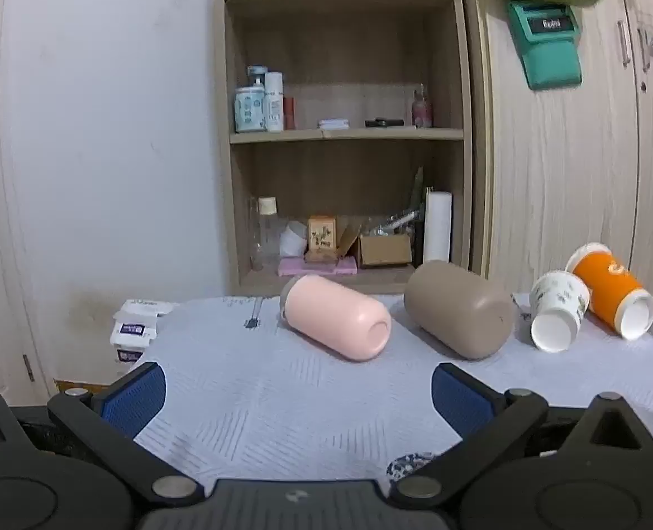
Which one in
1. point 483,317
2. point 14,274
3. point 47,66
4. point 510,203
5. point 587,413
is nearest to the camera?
point 587,413

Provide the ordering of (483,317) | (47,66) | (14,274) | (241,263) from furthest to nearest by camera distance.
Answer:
(14,274)
(47,66)
(241,263)
(483,317)

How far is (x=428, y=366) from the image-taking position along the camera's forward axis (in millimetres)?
363

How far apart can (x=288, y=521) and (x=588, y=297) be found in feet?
1.517

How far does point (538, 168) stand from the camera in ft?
2.286

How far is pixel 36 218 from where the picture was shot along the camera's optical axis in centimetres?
111.1

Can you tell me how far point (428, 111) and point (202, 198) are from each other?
2.120 feet

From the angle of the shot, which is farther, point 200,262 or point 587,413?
point 200,262

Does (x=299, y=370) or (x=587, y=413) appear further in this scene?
(x=299, y=370)

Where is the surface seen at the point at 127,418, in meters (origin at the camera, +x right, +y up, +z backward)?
(-0.056, -0.044, -0.103)

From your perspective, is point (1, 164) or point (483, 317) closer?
point (483, 317)

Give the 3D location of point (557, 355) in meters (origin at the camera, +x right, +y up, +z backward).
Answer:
(0.234, -0.090, -0.366)

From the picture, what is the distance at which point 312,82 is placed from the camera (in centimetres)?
96.0

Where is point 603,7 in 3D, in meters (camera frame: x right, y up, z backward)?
(0.591, 0.531, -0.591)

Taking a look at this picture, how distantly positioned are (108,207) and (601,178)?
1.283 m

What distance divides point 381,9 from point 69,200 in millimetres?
1040

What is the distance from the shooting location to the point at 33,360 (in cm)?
117.0

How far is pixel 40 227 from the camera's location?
44.12 inches

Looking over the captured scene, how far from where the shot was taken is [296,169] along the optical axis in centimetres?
101.8

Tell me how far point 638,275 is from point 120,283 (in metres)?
1.424

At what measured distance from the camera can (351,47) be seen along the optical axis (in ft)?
3.058

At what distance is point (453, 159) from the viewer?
0.822m

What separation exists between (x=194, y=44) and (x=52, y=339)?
43.24 inches
